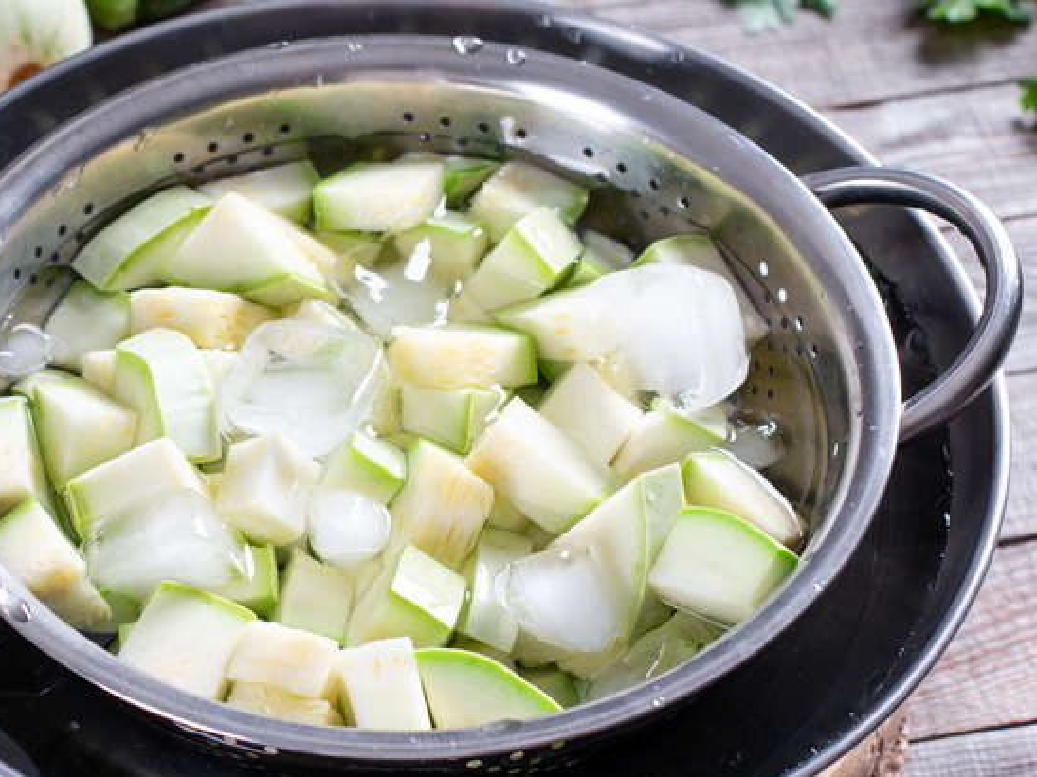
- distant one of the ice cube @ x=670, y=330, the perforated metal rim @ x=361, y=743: The ice cube
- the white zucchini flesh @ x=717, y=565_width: 31 millimetres
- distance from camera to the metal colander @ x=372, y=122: 498 millimetres
